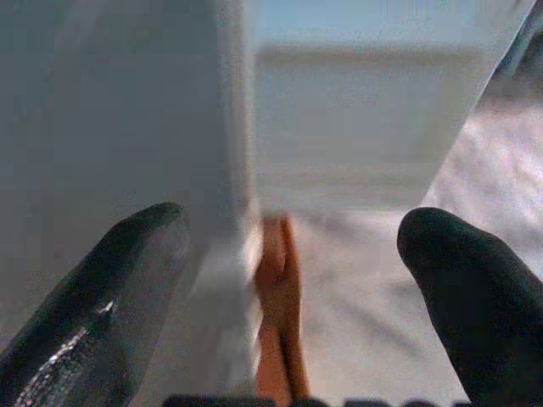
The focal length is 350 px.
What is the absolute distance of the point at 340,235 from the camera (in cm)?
98.2

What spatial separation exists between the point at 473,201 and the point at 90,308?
124.3cm

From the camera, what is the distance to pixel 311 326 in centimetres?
82.9

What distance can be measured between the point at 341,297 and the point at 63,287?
867 millimetres

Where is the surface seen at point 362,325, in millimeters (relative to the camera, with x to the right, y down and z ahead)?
(217, 294, 838)

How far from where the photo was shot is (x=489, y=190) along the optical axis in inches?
45.08

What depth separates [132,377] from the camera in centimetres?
7.1

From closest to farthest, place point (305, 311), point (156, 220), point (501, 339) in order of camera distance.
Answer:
point (501, 339), point (156, 220), point (305, 311)

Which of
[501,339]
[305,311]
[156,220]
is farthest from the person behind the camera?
[305,311]

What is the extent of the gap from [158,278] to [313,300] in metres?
0.83

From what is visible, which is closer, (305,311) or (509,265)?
(509,265)

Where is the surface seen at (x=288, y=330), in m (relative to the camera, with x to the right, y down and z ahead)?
(0.031, 0.274, 0.750)

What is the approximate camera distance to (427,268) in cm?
8.7

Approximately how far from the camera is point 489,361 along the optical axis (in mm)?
65

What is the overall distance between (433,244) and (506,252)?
0.056 ft

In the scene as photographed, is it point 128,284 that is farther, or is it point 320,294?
point 320,294

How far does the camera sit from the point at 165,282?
0.09 meters

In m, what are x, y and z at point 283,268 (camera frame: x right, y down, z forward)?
(0.023, 0.152, 0.822)

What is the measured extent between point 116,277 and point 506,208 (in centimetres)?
128.9

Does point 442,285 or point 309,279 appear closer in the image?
point 442,285

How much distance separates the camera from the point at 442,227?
90 mm

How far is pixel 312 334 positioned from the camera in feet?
2.69
